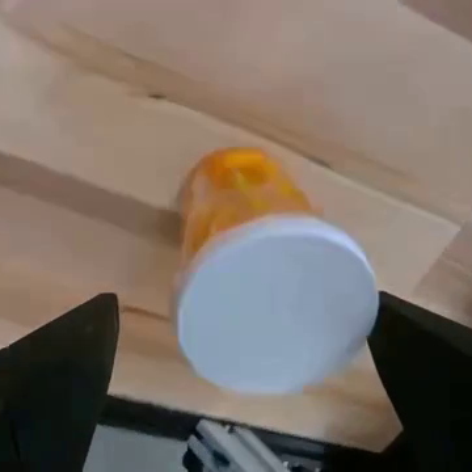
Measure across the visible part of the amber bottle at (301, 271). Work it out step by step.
Real size ≈ 4.0 cm
Opposite edges: (181, 268), (374, 274)
Size in the image = √((374 − 181)² + (274 − 268)²) = 193 px
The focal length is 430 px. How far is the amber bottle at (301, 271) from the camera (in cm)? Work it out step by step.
Distance from the camera = focal length × real size / size in the image = 430 × 4.0 / 193 = 8.9 cm
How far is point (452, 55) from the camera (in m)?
0.132
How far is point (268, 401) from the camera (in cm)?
21.1
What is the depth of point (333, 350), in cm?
9.5
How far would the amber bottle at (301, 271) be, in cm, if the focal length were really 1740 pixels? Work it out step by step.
Distance from the camera = focal length × real size / size in the image = 1740 × 4.0 / 193 = 36.1 cm
